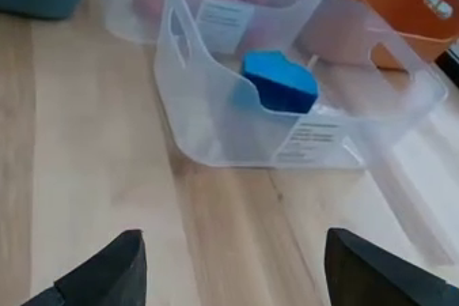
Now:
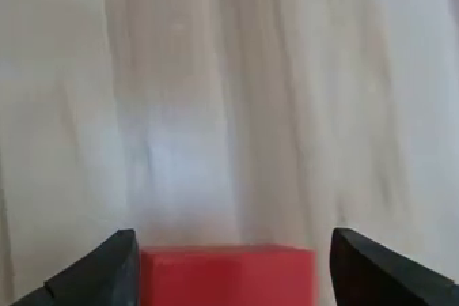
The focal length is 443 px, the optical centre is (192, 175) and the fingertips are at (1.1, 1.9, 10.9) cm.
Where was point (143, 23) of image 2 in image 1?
[211, 252]
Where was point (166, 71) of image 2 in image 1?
[229, 281]
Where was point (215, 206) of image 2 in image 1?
out of view
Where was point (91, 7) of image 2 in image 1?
[178, 243]
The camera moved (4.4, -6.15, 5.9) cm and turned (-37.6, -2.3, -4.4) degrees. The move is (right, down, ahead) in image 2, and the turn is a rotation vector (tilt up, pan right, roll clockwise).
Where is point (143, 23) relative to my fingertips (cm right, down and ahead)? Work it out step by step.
Same point in image 1: (211, 252)
Lens distortion: small
Corrected for the turn = (211, 252) rotated by (37.6, 2.3, 4.4) degrees = (238, -56)
Parallax in x = 238 - 143 = 95 px
Pixels from centre = 238 - 192 = 46 px
Depth = (focal length · move right - pixels from centre · move ahead) / parallax = (443 · 4.4 - 46 · 5.9) / 95 = (1949.2 - 271.4) / 95 = 1677.8 / 95 = 17.7 cm
Right of the camera = (x - centre x) · depth / focal length = (143 - 192) · 17.7 / 443 = -2.0 cm
Down from the camera = (y - centre y) · depth / focal length = (23 - 175) · 17.7 / 443 = -6.1 cm
Offset = (right, down, depth) - fingertips = (-2.0, -6.1, 17.7) - (1.1, 1.9, 10.9) = (-3.1, -8.0, 6.8) cm
Would the fingertips close on that exact spot? no
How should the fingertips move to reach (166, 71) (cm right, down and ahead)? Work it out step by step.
Same point in image 1: (229, 281)
Lens distortion: small
Corrected for the turn = (229, 281) rotated by (37.6, 2.3, 4.4) degrees = (254, -20)
Parallax in y = -20 - 71 = -91 px
Pixels from centre = -20 - 175 = -195 px
Depth = (focal length · move down - pixels from centre · move ahead) / parallax = (443 · (-6.15) - (-195) · 5.9) / (-91) = (-2724.45 - (-1150.5)) / (-91) = -1573.95 / (-91) = 17.3 cm
Right of the camera = (x - centre x) · depth / focal length = (166 - 192) · 17.3 / 443 = -1.0 cm
Down from the camera = (y - centre y) · depth / focal length = (71 - 175) · 17.3 / 443 = -4.1 cm
Offset = (right, down, depth) - fingertips = (-1.0, -4.1, 17.3) - (1.1, 1.9, 10.9) = (-2.1, -6.0, 6.4) cm
Would the fingertips close on that exact spot? no
